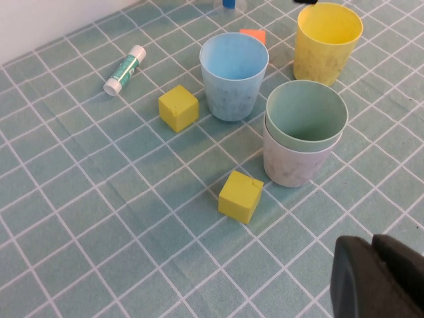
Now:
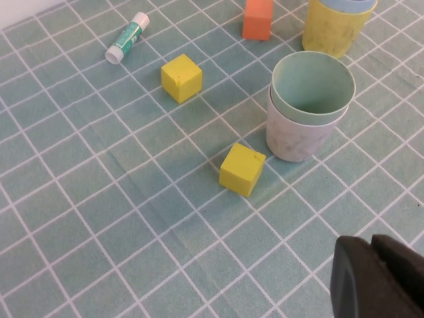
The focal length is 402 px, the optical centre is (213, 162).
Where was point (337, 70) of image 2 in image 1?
[330, 97]
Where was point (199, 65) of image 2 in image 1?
[195, 94]
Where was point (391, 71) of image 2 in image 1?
[384, 94]
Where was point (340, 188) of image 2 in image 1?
[339, 212]
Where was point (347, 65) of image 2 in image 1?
[339, 92]
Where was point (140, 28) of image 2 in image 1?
[137, 60]
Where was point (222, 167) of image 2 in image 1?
[221, 195]
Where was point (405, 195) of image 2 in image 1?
[404, 217]
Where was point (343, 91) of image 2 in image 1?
[336, 117]
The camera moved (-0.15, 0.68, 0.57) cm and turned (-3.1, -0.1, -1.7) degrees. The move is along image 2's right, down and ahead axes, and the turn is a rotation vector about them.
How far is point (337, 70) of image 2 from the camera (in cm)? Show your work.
Match in image 1: (330, 97)
Lens distortion: small
Without the rotation = (330, 97) rotated by (3.1, 0.1, 1.7) degrees = (334, 78)
Parallax in y = 78 - 70 = 8 px, too small to triangulate
Estimated depth ~ 38.6 cm
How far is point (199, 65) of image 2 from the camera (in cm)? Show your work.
Match in image 1: (195, 94)
Lens distortion: small
Without the rotation = (195, 94) rotated by (3.1, 0.1, 1.7) degrees = (198, 71)
Parallax in y = 71 - 65 = 6 px, too small to triangulate
Estimated depth ~ 51.9 cm
